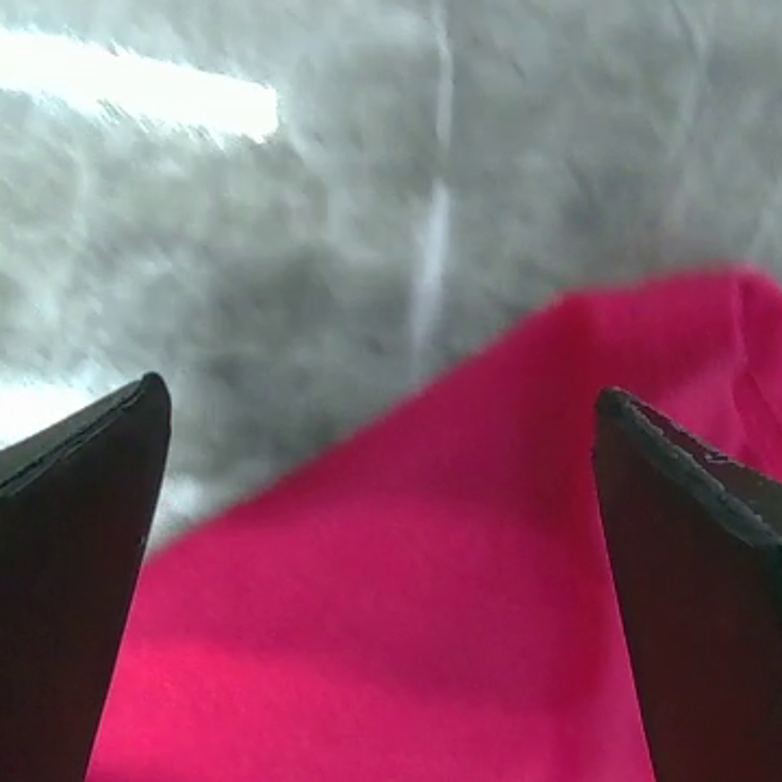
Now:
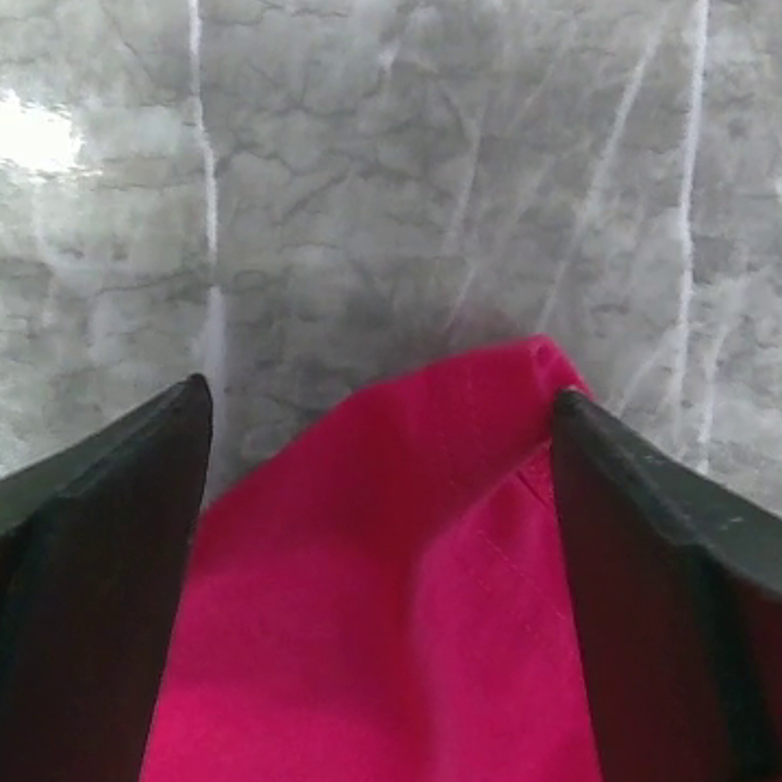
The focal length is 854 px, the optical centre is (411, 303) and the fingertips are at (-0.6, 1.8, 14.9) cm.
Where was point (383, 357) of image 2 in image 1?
[593, 263]
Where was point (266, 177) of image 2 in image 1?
[496, 78]
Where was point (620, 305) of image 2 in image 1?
out of view
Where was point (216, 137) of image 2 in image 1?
[454, 38]
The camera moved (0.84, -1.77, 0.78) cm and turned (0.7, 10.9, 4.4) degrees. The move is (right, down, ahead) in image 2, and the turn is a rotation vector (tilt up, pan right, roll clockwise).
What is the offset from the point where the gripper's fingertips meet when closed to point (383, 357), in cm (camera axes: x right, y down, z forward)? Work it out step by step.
In image 1: (593, 263)
Lens distortion: small
Without the rotation = (593, 263) rotated by (-0.7, -10.9, -4.4) degrees = (425, 267)
Parallax in y = 267 - 357 = -90 px
Pixels from centre = 267 - 303 = -36 px
Depth = (focal length * move down - pixels from centre * move ahead) / parallax = (854 * (-1.77) - (-36) * 0.78) / (-90) = (-1511.58 - (-28.08)) / (-90) = -1483.5 / (-90) = 16.5 cm
Right of the camera = (x - centre x) * depth / focal length = (383 - 411) * 16.5 / 854 = -0.5 cm
Down from the camera = (y - centre y) * depth / focal length = (357 - 303) * 16.5 / 854 = 1.0 cm
Offset = (right, down, depth) - fingertips = (-0.5, 1.0, 16.5) - (-0.6, 1.8, 14.9) = (0.1, -0.8, 1.6) cm
Between the fingers? maybe
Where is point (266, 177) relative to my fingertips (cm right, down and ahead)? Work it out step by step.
In image 1: (496, 78)
Lens distortion: small
Without the rotation = (496, 78) rotated by (-0.7, -10.9, -4.4) degrees = (316, 89)
Parallax in y = 89 - 177 = -88 px
Pixels from centre = 89 - 303 = -214 px
Depth = (focal length * move down - pixels from centre * move ahead) / parallax = (854 * (-1.77) - (-214) * 0.78) / (-88) = (-1511.58 - (-166.92)) / (-88) = -1344.66 / (-88) = 15.3 cm
Right of the camera = (x - centre x) * depth / focal length = (266 - 411) * 15.3 / 854 = -2.6 cm
Down from the camera = (y - centre y) * depth / focal length = (177 - 303) * 15.3 / 854 = -2.3 cm
Offset = (right, down, depth) - fingertips = (-2.6, -2.3, 15.3) - (-0.6, 1.8, 14.9) = (-2.0, -4.1, 0.4) cm
Between the fingers? no
